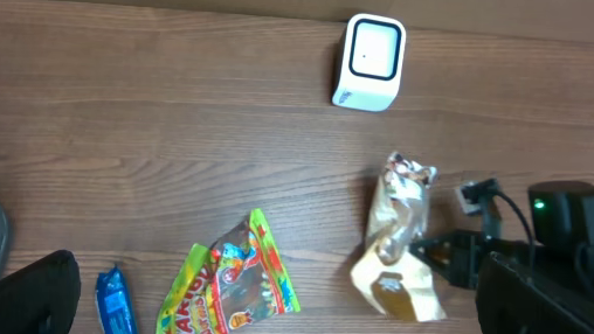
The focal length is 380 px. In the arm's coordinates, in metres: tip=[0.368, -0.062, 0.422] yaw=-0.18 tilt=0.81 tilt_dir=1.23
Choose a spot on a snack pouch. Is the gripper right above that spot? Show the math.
Snack pouch: at (232, 289)
Going straight down, the gripper lands at: (219, 273)
Gap right in the image ≈ 0.016 m
Gap up in the image ≈ -0.016 m
Image right, in the arm's axes = (cos(yaw), sin(yaw)) = (cos(-0.18), sin(-0.18)) = (0.984, -0.179)
Image up, in the arm's axes = (-sin(yaw), cos(yaw)) = (0.179, 0.984)
Move = gap right × image right + gap up × image up = 0.016 × (0.984, -0.179) + (-0.016) × (0.179, 0.984) = (0.013, -0.019) m
New position = tip + move = (0.368, -0.062) + (0.013, -0.019) = (0.381, -0.081) m
Distance to move = √(0.013² + (-0.019)²) = 0.023 m
Lined up (within 0.02 m)? 0.023 ≥ 0.02, so no
